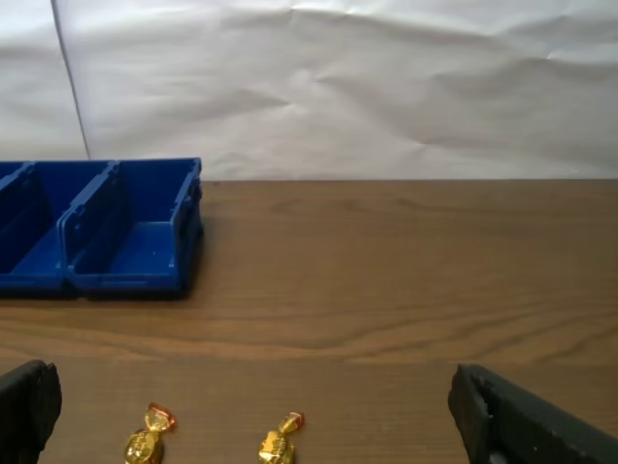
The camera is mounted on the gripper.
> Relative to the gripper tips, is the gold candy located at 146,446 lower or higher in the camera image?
The gold candy located at 146,446 is lower in the camera image.
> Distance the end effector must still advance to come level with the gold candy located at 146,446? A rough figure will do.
That'd be 0.09 metres.
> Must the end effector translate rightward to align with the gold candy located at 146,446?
no
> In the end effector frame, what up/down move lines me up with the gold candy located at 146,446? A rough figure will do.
Estimate: 0.16 metres down.
